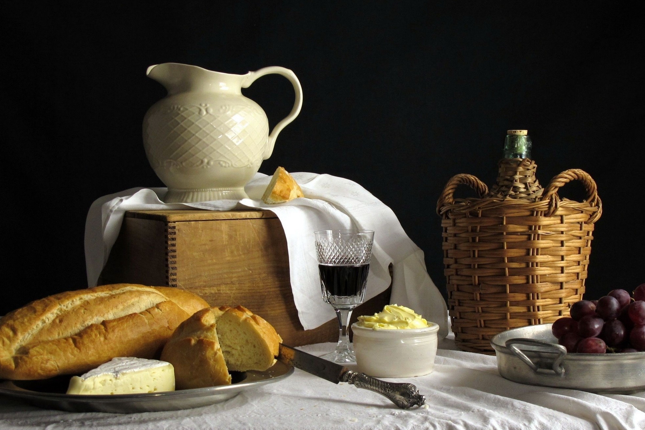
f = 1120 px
range to the wooden box: 146 cm
closer one (the pewter plate at pixel (x=594, y=365), the white ceramic pitcher): the pewter plate
depth at the bread crust at pixel (x=83, y=330): 118 cm
camera range to the metal serving tray at pixel (x=126, y=402): 111 cm
sensor-to-surface at (x=610, y=223) distance: 206 cm
straight-line distance the bread crust at pixel (x=83, y=330) to the metal serving tray at pixel (x=126, y=402): 12 cm
the surface at (x=548, y=16) camera range: 204 cm
